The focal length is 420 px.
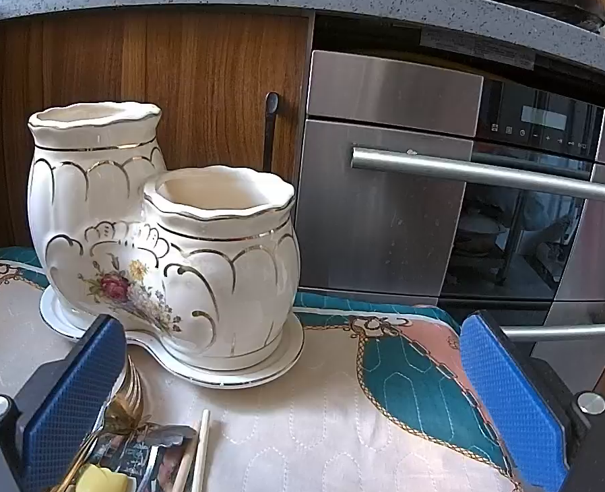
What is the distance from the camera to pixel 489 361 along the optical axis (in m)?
0.09

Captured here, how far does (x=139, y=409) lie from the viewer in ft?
0.70

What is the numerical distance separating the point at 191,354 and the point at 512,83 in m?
0.45

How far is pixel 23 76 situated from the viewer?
0.42m

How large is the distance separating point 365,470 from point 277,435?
5.2 cm

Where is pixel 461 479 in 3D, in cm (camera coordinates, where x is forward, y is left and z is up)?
(18.4, -8.5, -12.6)

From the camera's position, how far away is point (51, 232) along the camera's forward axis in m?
0.20

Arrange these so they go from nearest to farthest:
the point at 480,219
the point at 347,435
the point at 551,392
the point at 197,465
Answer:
the point at 551,392 < the point at 197,465 < the point at 347,435 < the point at 480,219

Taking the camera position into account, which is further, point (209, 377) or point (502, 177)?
point (502, 177)

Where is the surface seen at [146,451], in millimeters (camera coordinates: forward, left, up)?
(188, 80, -110)

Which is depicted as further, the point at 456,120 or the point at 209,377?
the point at 456,120

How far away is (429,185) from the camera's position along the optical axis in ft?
1.55

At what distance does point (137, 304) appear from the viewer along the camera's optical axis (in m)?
0.22

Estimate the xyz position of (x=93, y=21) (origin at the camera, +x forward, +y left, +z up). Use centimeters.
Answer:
(39.8, 25.2, 26.4)

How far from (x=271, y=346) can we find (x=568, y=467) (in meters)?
0.20

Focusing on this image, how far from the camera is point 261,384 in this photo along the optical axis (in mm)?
247

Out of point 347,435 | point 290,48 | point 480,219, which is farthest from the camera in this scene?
point 480,219

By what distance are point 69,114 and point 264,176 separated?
13.6cm

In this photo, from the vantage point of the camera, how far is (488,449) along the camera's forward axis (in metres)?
0.20

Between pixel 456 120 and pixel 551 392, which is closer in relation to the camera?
pixel 551 392

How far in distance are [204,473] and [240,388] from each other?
0.07m

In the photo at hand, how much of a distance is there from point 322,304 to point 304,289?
0.673 ft

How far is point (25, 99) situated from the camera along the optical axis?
438 mm
